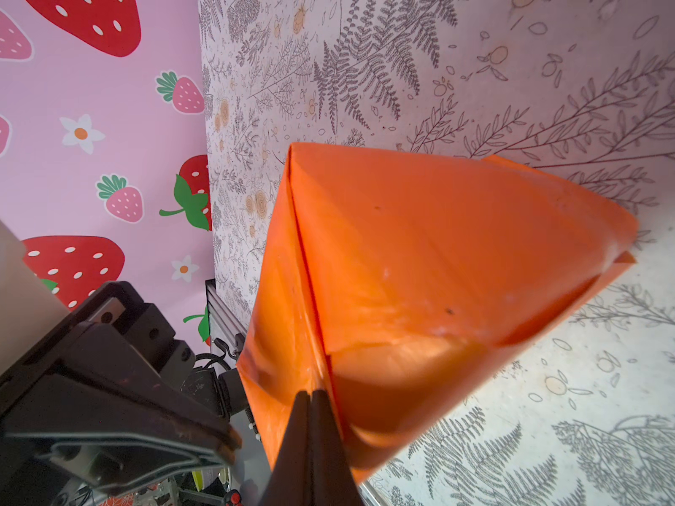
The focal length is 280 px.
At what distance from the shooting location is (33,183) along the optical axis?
1.455 feet

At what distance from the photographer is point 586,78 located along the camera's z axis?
137 millimetres

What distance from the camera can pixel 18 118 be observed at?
16.26 inches

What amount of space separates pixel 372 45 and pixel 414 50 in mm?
40

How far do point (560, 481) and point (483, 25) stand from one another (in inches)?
9.42

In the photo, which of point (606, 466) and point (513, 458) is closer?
point (606, 466)

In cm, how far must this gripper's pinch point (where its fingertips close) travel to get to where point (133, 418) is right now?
6.6

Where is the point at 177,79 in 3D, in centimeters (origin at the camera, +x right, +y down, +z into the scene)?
(-32.8, -33.2, 54.3)

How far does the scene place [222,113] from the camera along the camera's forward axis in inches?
18.37

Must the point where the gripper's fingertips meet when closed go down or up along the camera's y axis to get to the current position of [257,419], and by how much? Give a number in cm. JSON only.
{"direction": "down", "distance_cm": 2.5}

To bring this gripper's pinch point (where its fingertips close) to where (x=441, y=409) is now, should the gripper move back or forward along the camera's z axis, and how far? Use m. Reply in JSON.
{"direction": "back", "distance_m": 0.022}

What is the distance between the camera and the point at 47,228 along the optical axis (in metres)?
0.471

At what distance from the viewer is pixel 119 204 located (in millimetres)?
533

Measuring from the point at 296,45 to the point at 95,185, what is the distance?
47.8cm

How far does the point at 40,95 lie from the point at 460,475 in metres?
0.733

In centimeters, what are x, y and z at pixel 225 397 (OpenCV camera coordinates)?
(-17.5, 21.0, 43.2)

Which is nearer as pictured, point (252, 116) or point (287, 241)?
point (287, 241)

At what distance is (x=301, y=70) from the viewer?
0.947 feet

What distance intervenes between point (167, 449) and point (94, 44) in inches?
25.54

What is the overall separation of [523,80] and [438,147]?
2.04 inches

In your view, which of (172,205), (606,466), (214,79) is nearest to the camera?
(606,466)

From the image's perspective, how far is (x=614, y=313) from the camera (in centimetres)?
14.3

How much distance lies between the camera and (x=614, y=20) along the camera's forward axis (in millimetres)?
127

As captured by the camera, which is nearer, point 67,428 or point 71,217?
point 67,428

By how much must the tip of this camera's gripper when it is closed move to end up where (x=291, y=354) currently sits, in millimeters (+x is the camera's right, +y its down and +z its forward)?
(-7, -15, 5)

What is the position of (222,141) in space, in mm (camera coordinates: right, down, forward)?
(-206, -186, 485)

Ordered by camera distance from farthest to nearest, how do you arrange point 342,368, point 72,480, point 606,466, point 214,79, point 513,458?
point 214,79, point 513,458, point 606,466, point 72,480, point 342,368
